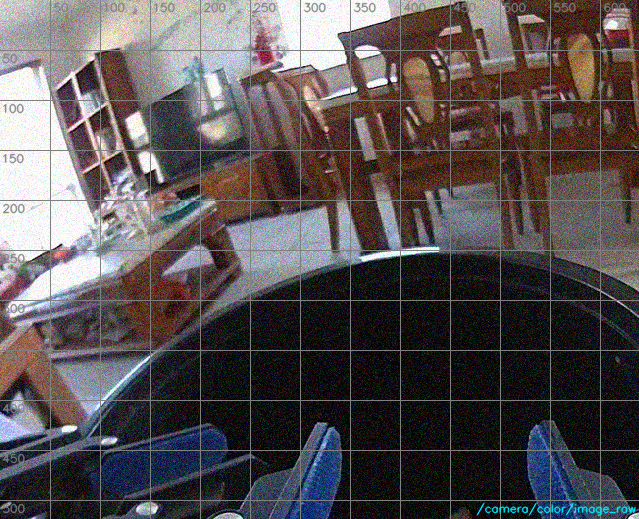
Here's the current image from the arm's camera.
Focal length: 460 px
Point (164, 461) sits 14.9 centimeters from the camera.
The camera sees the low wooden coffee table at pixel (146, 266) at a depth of 195.4 centimeters.
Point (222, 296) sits 232.1 centimeters from the camera.
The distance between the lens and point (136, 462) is 14.4 centimeters.
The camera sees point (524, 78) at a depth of 123.4 centimeters.
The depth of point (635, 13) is 98.4 centimeters.
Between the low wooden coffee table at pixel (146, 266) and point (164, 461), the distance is 194.3 centimeters.
